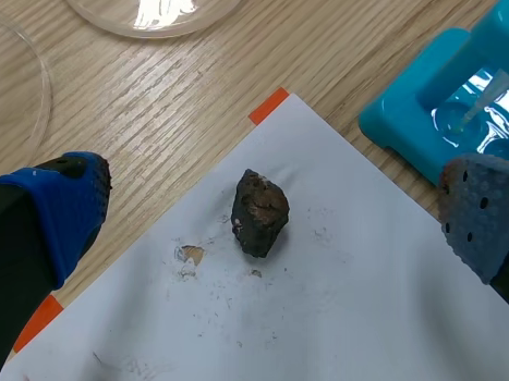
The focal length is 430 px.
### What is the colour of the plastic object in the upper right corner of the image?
Turquoise blue

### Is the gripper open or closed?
The gripper is open.

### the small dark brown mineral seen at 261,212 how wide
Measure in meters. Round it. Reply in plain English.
Somewhere near 0.02m.

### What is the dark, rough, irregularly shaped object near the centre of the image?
A piece of rock or mineral

